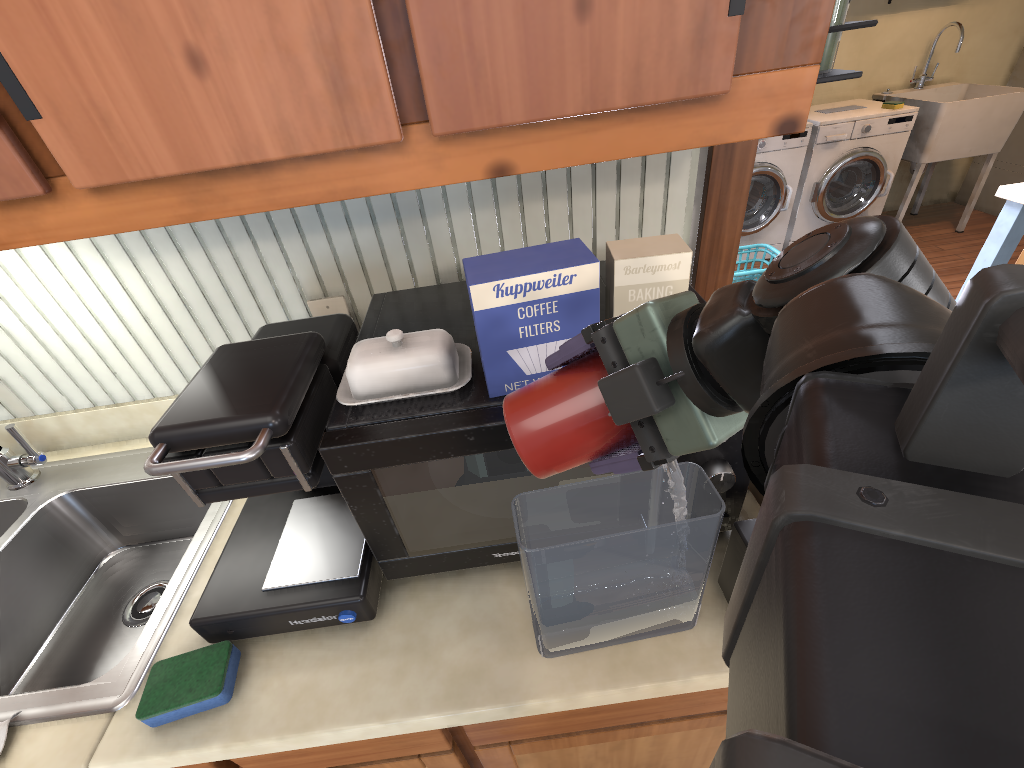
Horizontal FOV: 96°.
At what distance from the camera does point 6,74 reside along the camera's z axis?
1.271 ft

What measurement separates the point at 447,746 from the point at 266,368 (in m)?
0.573

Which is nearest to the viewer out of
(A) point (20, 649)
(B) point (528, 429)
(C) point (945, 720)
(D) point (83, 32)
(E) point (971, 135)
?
(C) point (945, 720)

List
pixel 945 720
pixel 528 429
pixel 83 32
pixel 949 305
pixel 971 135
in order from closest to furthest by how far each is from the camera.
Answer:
pixel 945 720
pixel 949 305
pixel 528 429
pixel 83 32
pixel 971 135

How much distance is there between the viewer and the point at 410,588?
65.1 cm

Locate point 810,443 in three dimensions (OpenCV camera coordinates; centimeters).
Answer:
(8.0, 1.6, 12.4)

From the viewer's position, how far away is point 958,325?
9.6 centimetres

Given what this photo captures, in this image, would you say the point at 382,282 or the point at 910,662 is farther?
the point at 382,282

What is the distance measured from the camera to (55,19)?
37.1 cm

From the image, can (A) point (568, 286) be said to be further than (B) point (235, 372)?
No

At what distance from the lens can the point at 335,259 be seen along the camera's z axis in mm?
820

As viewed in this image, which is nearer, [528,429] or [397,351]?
[528,429]

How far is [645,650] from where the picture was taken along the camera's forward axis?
1.811 ft

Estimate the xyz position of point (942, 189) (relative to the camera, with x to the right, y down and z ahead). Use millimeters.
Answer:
(3392, -1532, 3623)

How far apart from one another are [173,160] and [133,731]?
64.9 cm

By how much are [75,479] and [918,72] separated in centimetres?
483.2

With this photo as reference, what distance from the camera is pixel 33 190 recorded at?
1.449ft

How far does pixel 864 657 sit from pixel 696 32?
1.657ft

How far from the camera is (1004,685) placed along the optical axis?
0.069 meters

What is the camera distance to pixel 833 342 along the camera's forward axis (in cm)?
15.2

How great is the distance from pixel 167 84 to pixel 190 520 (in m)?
0.866

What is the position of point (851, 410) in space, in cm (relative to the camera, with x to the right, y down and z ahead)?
(9.4, 0.7, 12.7)

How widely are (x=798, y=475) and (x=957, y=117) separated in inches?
159.56
